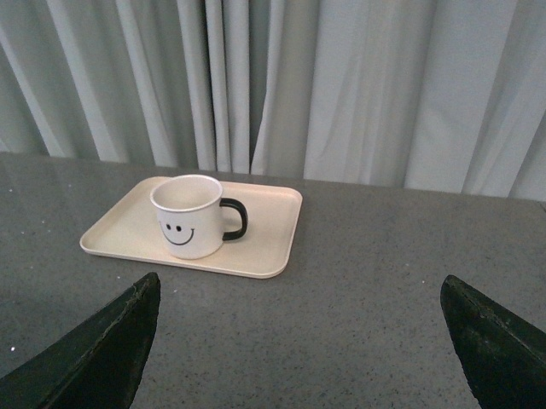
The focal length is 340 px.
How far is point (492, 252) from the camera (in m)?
0.484
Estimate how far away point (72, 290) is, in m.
0.426
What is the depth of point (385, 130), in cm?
60.1
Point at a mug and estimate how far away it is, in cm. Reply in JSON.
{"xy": [188, 200], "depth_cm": 49.5}
